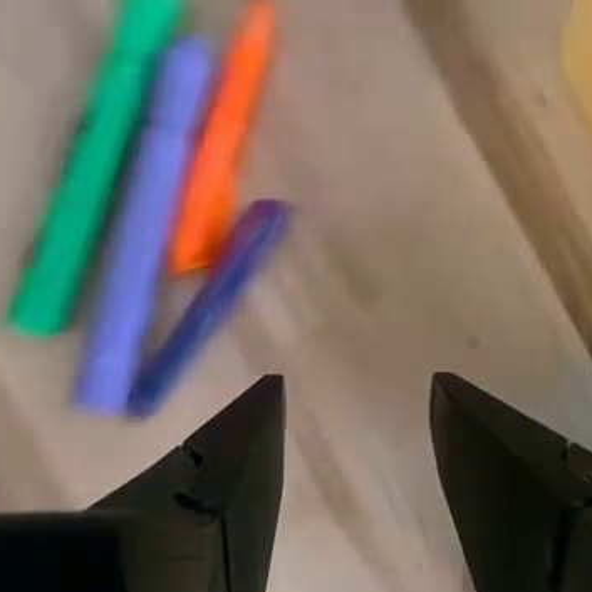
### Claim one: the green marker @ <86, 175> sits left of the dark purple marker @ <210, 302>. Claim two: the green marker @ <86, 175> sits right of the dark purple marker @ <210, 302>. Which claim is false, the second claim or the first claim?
The second claim

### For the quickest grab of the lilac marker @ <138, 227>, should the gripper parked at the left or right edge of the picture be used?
Left

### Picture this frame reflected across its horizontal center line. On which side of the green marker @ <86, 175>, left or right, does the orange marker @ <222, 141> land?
Right

